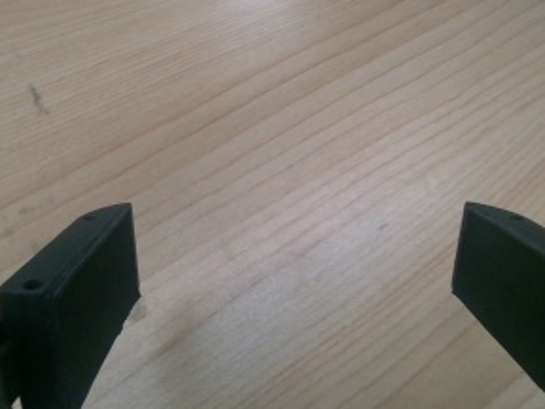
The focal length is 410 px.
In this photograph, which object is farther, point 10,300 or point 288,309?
point 288,309

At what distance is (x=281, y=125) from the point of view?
169mm

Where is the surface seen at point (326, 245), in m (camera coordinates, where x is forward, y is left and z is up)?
(0.149, -0.019, -0.015)

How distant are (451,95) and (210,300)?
0.131m

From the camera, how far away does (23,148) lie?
16.0 cm

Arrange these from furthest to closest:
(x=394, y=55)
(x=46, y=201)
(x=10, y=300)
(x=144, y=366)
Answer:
1. (x=394, y=55)
2. (x=46, y=201)
3. (x=144, y=366)
4. (x=10, y=300)

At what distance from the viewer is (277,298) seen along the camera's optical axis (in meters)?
0.140

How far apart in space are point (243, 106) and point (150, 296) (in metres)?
0.085

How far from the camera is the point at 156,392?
12.6cm

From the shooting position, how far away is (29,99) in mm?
170

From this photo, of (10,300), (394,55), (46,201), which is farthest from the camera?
(394,55)

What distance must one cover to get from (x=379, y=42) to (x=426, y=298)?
116 millimetres

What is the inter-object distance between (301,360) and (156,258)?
0.060 meters

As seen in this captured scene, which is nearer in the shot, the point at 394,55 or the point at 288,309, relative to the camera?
the point at 288,309

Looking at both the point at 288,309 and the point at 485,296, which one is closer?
the point at 485,296

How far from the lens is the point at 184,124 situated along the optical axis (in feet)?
0.551

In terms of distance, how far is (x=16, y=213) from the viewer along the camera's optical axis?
14.8cm

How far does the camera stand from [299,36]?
0.190 meters

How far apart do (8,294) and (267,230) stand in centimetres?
9.7

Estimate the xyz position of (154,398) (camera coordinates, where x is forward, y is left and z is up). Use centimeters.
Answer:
(12.5, 3.7, -6.0)

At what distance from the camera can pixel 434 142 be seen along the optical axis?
16.8 cm

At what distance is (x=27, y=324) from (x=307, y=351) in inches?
3.58

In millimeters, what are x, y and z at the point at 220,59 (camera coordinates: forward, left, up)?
(183, 24, 65)
